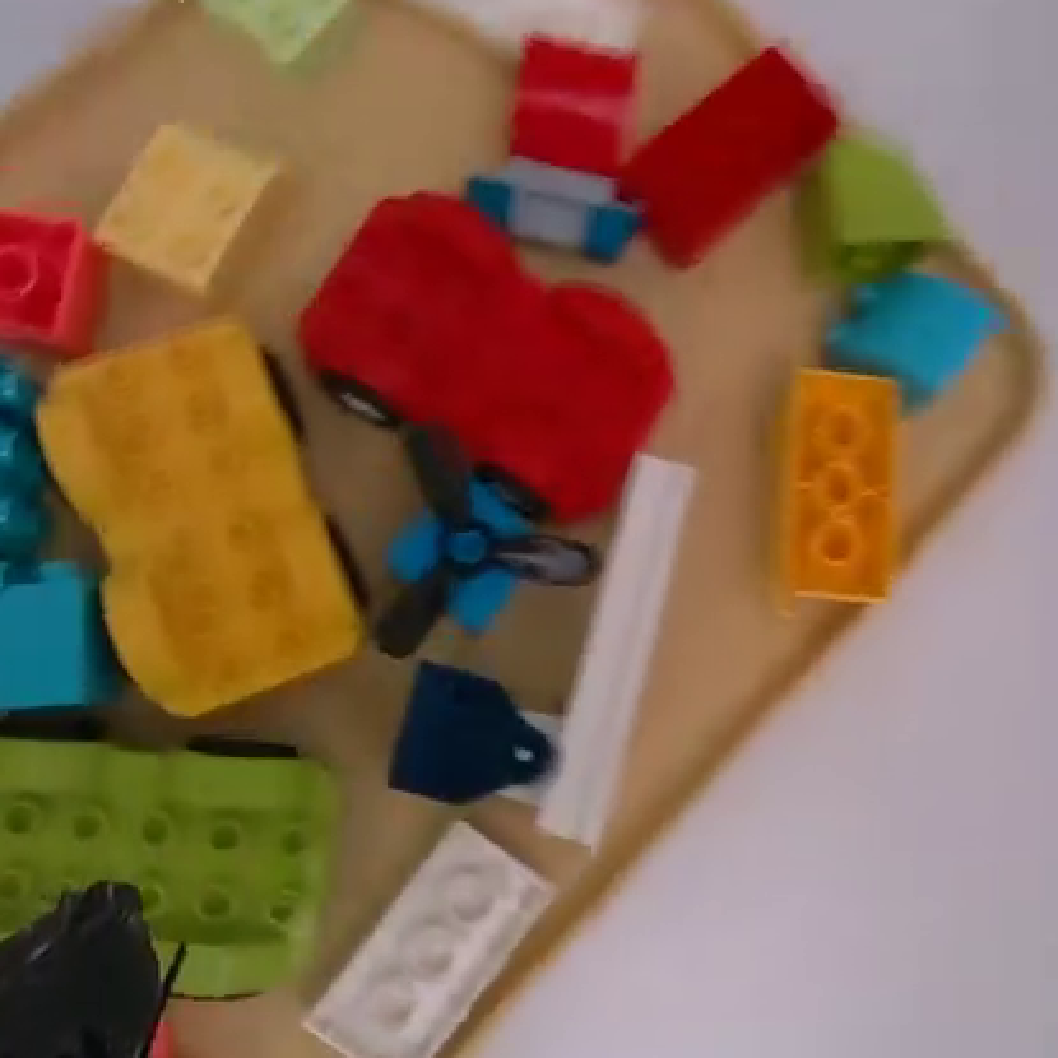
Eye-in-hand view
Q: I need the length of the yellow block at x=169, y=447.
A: It's 9.3cm long.
